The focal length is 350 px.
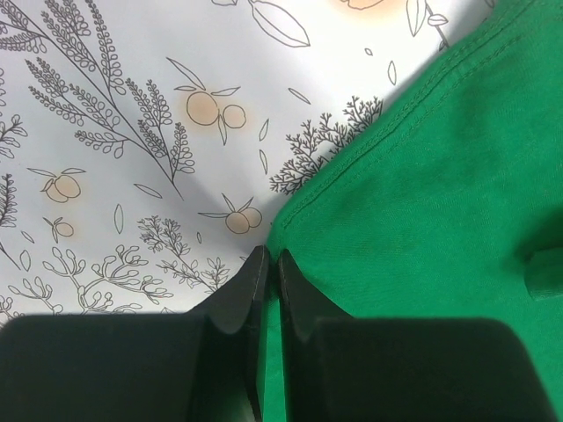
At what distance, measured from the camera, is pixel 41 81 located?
0.109 metres

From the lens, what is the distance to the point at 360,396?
0.031 metres

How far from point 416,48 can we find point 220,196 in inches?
3.36

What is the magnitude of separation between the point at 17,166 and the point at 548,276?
21.7 centimetres

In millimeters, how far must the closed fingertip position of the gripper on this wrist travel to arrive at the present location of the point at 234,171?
41

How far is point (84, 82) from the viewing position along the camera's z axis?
110 millimetres

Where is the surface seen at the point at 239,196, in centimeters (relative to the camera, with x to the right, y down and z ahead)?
(-1.4, -0.7, 13.6)

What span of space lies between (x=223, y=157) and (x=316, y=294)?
0.062m

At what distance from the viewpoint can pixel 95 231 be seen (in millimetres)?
140

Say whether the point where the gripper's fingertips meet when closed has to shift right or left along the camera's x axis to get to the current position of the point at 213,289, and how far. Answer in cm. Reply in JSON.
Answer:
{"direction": "left", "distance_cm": 2.7}

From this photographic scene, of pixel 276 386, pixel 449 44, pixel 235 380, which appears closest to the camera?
pixel 235 380

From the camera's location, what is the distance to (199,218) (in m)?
0.140

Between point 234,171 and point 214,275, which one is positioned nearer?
point 234,171

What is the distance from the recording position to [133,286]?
6.15 inches

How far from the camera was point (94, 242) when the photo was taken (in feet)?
0.468

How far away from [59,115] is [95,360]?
0.365 feet

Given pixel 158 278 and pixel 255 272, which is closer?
pixel 255 272

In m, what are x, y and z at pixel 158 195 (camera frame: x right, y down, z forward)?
(-0.045, -0.007, 0.133)

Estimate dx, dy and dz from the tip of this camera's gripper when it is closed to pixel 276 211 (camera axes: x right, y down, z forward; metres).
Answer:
(0.002, -0.019, -0.009)

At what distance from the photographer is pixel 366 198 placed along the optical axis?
5.38 inches

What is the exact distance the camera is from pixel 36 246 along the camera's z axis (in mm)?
142

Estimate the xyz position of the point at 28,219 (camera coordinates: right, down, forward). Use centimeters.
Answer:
(-9.7, 0.2, 13.5)

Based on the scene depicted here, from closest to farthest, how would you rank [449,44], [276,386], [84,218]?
[449,44] < [84,218] < [276,386]

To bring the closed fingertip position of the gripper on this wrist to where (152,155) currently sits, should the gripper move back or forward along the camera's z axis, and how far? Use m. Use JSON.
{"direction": "back", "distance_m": 0.025}

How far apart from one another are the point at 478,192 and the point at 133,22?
139 millimetres
